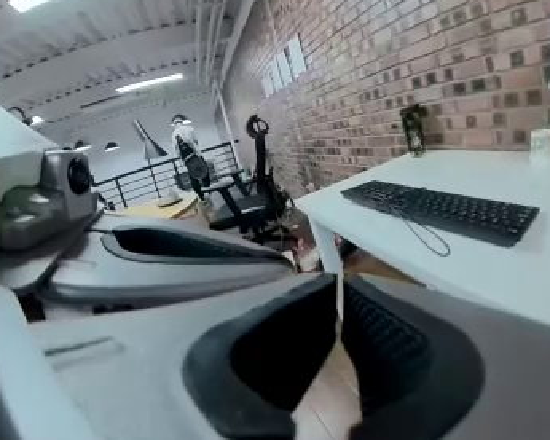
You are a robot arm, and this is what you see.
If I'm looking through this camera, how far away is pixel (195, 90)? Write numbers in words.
Thirteen feet
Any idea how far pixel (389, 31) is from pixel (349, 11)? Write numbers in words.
One foot
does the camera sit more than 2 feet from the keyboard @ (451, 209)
Nope
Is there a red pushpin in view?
Nope
